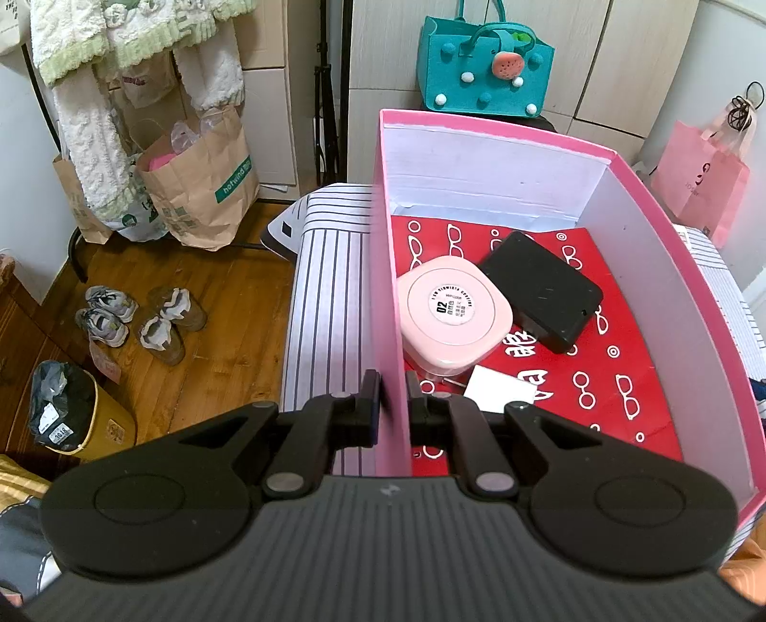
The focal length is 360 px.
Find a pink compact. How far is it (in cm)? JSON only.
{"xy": [456, 316], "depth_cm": 21.9}
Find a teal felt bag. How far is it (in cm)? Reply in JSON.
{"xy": [493, 68], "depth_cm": 62.4}
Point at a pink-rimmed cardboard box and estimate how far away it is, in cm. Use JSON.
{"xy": [440, 165], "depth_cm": 26.5}
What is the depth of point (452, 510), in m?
0.05
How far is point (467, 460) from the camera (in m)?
0.07
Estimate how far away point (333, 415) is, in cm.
9.7
